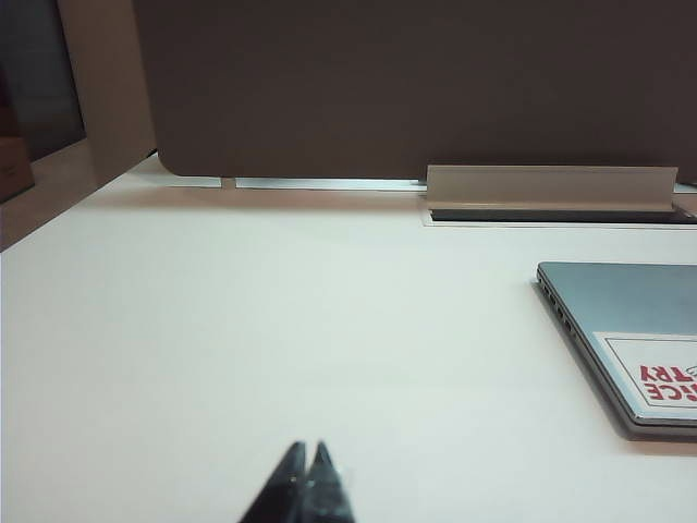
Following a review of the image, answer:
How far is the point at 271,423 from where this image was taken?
1.098 feet

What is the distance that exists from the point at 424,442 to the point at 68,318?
1.111 feet

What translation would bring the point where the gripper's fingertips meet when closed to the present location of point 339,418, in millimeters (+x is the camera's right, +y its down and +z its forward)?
(-3, 69, 243)

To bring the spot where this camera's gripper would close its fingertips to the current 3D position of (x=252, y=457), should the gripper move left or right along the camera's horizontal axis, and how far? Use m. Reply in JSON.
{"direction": "left", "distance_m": 0.056}

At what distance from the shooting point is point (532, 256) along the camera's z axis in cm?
57.3

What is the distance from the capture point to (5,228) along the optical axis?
2492 mm

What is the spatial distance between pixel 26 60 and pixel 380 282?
3935mm

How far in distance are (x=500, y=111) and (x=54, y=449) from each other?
2.156 ft

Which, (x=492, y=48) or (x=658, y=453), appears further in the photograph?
(x=492, y=48)

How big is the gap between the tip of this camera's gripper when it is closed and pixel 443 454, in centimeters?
24.0

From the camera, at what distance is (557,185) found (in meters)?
0.73

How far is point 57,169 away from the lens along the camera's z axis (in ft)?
11.30

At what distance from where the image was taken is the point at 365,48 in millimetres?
680

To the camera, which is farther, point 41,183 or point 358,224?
point 41,183

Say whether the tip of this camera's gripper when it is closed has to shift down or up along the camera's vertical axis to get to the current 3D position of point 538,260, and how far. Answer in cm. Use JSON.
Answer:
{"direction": "up", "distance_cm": 4.0}

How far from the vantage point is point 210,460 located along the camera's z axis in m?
0.31

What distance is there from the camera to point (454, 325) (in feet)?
1.45

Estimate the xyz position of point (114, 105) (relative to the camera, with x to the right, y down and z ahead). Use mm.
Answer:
(-1106, -719, 2264)

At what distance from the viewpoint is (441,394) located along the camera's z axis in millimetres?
361

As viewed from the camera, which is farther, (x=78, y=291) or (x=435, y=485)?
(x=78, y=291)

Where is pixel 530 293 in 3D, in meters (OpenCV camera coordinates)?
(0.173, 0.031, 0.495)

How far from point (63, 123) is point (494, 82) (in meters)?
3.92

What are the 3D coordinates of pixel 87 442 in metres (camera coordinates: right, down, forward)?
(-0.173, 0.115, 0.319)

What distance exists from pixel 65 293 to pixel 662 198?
31.22 inches

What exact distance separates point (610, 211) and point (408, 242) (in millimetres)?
317

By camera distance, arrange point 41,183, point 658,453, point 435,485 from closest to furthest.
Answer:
point 435,485
point 658,453
point 41,183

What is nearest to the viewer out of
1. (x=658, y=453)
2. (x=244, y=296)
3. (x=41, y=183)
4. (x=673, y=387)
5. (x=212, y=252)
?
(x=658, y=453)
